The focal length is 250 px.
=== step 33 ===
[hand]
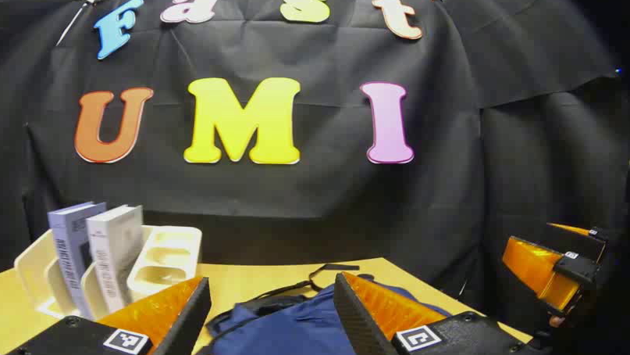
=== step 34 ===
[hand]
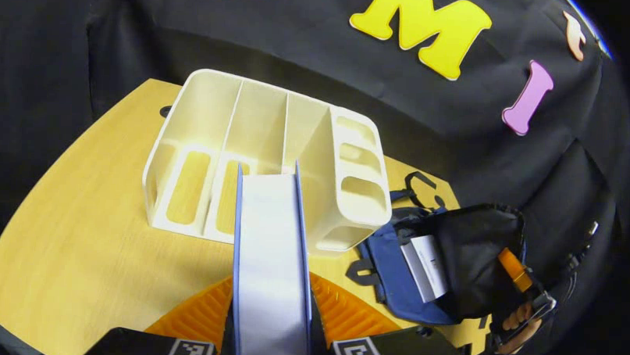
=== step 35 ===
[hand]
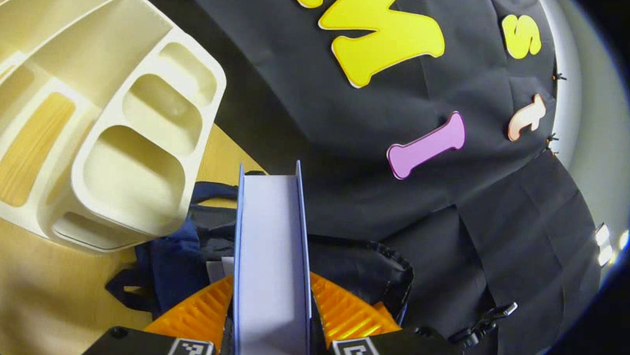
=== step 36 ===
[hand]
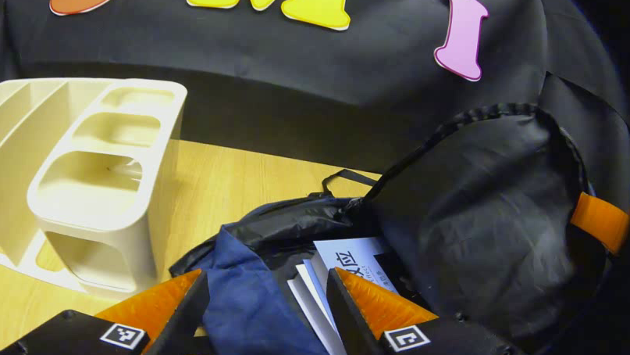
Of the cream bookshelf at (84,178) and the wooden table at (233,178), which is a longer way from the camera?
The wooden table

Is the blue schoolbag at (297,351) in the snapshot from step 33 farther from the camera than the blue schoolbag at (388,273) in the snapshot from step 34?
No

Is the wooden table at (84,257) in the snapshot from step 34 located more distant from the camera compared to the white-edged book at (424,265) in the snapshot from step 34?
No

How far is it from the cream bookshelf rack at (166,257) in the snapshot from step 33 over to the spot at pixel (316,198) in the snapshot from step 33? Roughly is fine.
45 centimetres

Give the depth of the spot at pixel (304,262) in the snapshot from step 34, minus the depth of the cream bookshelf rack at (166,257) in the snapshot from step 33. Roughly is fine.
-26 centimetres

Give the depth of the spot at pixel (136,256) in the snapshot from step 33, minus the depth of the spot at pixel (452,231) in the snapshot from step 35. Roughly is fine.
-61 centimetres

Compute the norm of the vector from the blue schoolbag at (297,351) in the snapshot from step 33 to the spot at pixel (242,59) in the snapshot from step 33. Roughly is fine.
85 centimetres

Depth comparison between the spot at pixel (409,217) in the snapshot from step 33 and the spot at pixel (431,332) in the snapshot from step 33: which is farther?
The spot at pixel (409,217) in the snapshot from step 33

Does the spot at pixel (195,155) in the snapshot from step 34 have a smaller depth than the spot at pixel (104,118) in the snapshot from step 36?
No

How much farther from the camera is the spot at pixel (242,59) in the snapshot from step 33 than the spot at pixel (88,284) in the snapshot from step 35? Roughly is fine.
53 centimetres

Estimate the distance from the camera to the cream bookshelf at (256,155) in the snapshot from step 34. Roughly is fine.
49 centimetres

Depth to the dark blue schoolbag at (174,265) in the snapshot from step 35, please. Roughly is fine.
26 centimetres

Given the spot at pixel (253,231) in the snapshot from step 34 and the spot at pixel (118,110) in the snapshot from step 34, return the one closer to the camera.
The spot at pixel (253,231) in the snapshot from step 34

